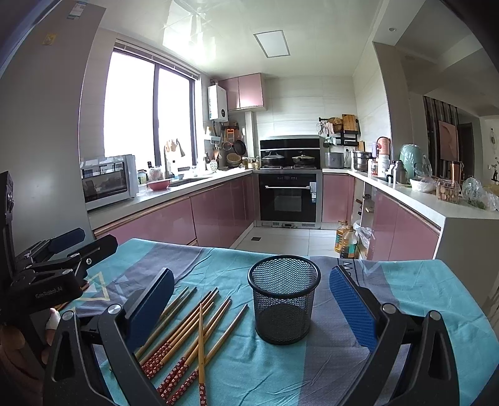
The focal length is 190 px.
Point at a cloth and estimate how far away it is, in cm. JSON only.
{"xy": [312, 371], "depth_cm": 15.9}
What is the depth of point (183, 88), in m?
1.918
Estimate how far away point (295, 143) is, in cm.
250.8
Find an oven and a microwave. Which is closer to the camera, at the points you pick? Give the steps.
Oven: pixel (290, 195), depth ≈ 235.7 cm
Microwave: pixel (109, 179), depth ≈ 77.1 cm
Depths: 77.1 < 235.7
Closer to the camera: microwave
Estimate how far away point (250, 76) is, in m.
2.246
